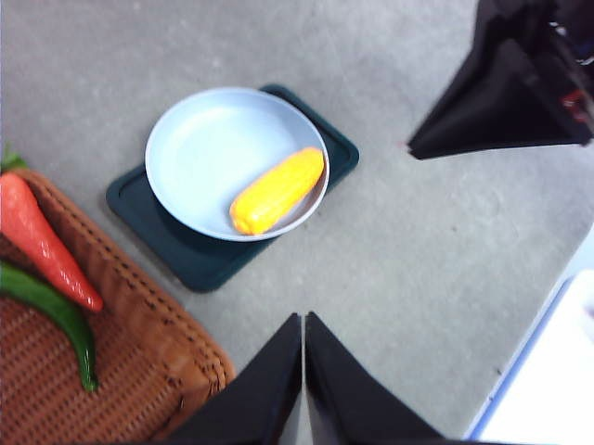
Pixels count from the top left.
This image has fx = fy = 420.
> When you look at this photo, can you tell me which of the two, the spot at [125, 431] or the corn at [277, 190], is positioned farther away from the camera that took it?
corn at [277, 190]
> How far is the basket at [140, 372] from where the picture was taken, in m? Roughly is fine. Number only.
0.38
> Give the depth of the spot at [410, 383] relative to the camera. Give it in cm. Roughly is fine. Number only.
42
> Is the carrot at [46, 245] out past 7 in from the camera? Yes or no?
yes
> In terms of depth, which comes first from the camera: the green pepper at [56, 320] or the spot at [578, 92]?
spot at [578, 92]
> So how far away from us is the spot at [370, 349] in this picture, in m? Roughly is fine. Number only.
0.43
